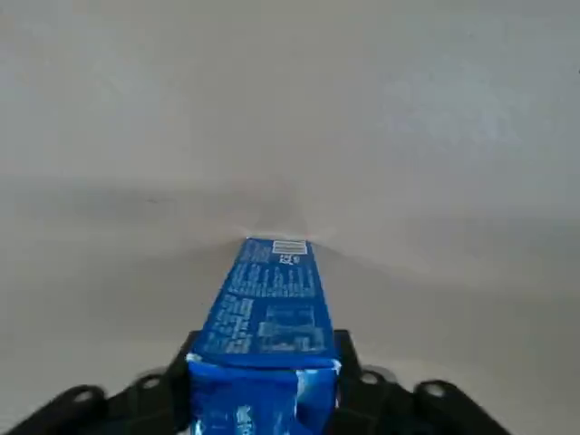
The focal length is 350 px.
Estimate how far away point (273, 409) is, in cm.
11.3
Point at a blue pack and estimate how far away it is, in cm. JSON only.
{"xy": [263, 360], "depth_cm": 11.5}
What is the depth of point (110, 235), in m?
0.288
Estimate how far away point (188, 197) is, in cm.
28.1
